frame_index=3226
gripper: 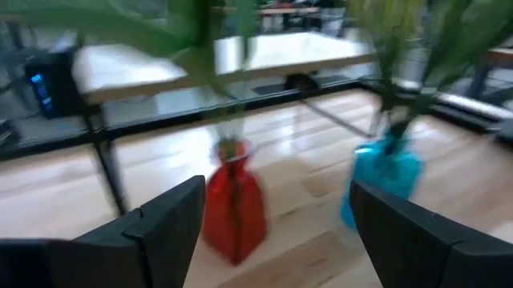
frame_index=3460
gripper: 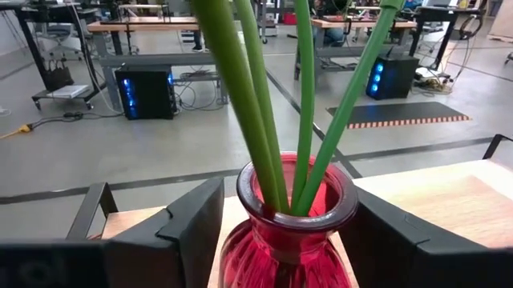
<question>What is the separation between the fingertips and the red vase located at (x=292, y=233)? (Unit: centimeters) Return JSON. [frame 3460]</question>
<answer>{"result_cm": 4.0}</answer>
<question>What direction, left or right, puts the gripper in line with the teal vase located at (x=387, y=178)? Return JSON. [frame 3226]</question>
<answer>{"result": "right"}</answer>
